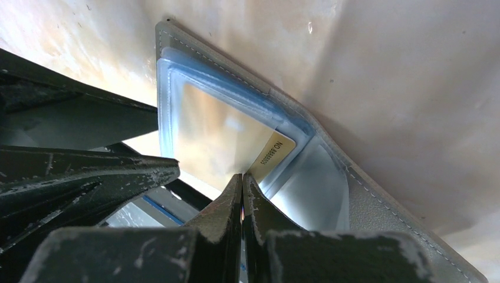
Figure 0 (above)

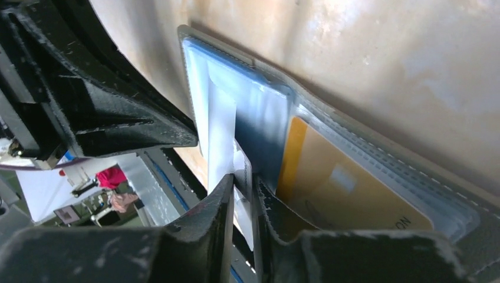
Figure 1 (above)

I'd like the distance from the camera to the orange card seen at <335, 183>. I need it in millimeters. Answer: About 100 mm.
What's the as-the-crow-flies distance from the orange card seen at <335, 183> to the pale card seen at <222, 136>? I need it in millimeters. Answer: About 68 mm.
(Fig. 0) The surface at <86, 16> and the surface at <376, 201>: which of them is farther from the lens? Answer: The surface at <86, 16>.
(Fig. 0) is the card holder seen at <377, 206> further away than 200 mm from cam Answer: No.
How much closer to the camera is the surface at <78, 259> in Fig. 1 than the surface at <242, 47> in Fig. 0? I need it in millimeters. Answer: 69 mm.
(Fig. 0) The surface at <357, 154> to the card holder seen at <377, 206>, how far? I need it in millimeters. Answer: About 21 mm.
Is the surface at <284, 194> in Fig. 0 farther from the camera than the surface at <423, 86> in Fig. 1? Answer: Yes.
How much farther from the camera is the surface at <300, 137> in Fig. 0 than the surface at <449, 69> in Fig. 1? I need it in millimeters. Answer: 45 mm.
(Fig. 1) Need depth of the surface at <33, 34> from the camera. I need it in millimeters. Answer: About 125 mm.
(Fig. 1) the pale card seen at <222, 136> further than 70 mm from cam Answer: Yes.
